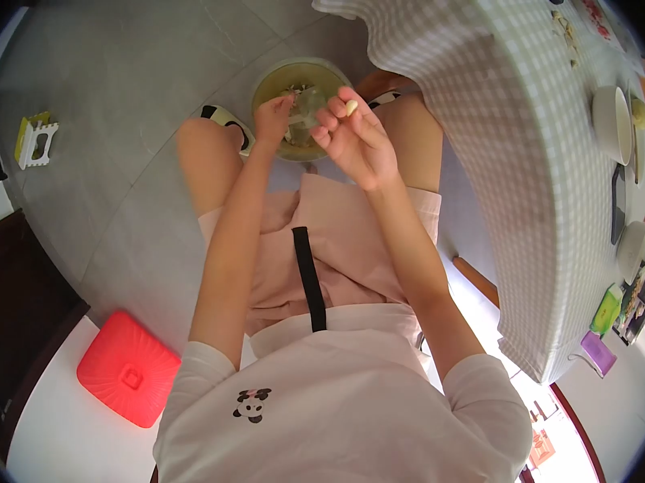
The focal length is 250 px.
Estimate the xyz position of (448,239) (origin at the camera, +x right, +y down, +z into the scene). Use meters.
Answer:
(0.586, -0.011, 1.047)

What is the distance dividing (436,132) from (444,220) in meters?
0.79

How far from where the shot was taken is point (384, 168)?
26.6 centimetres

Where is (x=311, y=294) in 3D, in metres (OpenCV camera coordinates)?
(-0.017, 0.080, 0.371)

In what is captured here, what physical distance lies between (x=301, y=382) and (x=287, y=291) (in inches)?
7.38

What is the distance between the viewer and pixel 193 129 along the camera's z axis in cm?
32.0

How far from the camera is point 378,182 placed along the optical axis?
0.28 metres

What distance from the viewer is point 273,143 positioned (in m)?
0.36

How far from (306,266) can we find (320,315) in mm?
79

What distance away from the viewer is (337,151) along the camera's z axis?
0.889 ft

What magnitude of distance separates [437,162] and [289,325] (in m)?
0.37

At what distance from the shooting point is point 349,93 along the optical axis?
203 mm

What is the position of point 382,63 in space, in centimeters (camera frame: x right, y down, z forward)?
(9.0, -26.2, 28.7)

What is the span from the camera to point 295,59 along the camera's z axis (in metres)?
0.47

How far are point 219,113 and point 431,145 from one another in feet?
2.14

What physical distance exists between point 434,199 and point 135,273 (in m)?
1.16

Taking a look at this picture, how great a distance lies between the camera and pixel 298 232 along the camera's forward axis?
40.0 centimetres

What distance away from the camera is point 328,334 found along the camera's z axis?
32.6 cm
